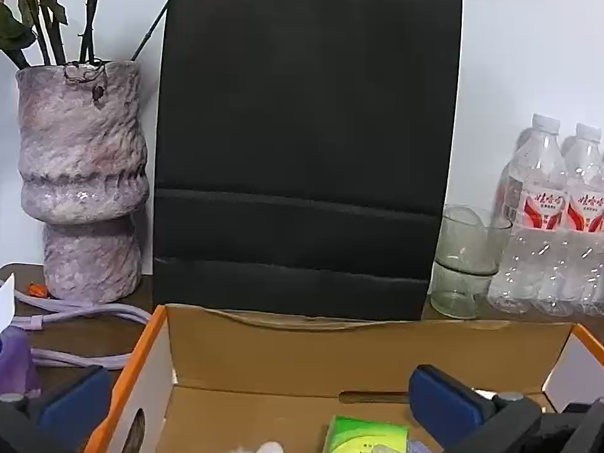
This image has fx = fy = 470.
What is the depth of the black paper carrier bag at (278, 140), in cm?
40.3
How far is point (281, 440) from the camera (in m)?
0.30
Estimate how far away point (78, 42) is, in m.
0.47
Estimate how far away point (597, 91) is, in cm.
43.8
